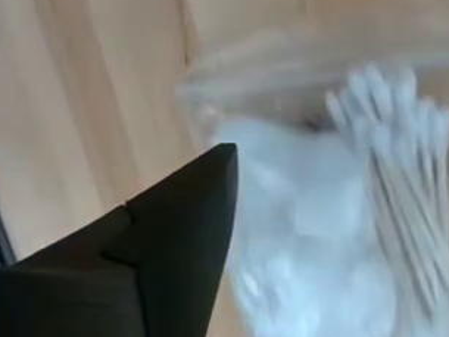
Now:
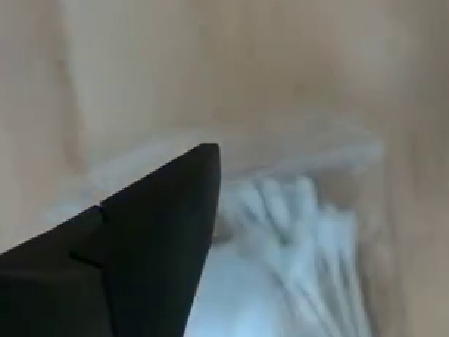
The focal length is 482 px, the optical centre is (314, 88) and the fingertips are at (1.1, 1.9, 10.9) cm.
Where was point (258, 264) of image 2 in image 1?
[358, 155]
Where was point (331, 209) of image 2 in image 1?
[430, 106]
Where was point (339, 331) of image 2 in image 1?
[429, 212]
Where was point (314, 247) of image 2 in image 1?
[413, 137]
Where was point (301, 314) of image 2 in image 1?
[398, 193]
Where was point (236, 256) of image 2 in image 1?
[338, 148]
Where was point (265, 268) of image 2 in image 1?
[366, 156]
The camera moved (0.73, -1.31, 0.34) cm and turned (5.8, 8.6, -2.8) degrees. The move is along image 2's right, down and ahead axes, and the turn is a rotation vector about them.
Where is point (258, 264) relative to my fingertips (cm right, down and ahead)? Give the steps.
In image 1: (358, 155)
Lens distortion: small
With the camera's turn undone = (358, 155) rotated by (-5.8, -8.6, 2.8) degrees = (281, 206)
Shift in y = 206 - 264 = -58 px
Pixels from centre = 206 - 88 = 118 px
Depth = (focal length · move down - pixels from centre · move ahead) / shift = (482 · (-1.31) - 118 · 0.34) / (-58) = (-631.42 - 40.12) / (-58) = -671.54 / (-58) = 11.6 cm
Right of the camera = (x - centre x) · depth / focal length = (258 - 314) · 11.6 / 482 = -1.3 cm
Down from the camera = (y - centre y) · depth / focal length = (264 - 88) · 11.6 / 482 = 4.2 cm
From the fingertips = (right, down, depth) - fingertips = (-1.3, 4.2, 11.6) - (1.1, 1.9, 10.9) = (-2.4, 2.3, 0.7) cm
Is that point where the fingertips would close? no
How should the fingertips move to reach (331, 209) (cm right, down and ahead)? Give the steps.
In image 1: (430, 106)
Lens distortion: small
With the camera's turn undone = (430, 106) rotated by (-5.8, -8.6, 2.8) degrees = (354, 158)
Shift in y = 158 - 209 = -51 px
Pixels from centre = 158 - 88 = 70 px
Depth = (focal length · move down - pixels from centre · move ahead) / shift = (482 · (-1.31) - 70 · 0.34) / (-51) = (-631.42 - 23.8) / (-51) = -655.22 / (-51) = 12.8 cm
Right of the camera = (x - centre x) · depth / focal length = (331 - 314) · 12.8 / 482 = 0.5 cm
Down from the camera = (y - centre y) · depth / focal length = (209 - 88) · 12.8 / 482 = 3.2 cm
From the fingertips = (right, down, depth) - fingertips = (0.5, 3.2, 12.8) - (1.1, 1.9, 10.9) = (-0.6, 1.3, 1.9) cm
Is that point where the fingertips would close? no
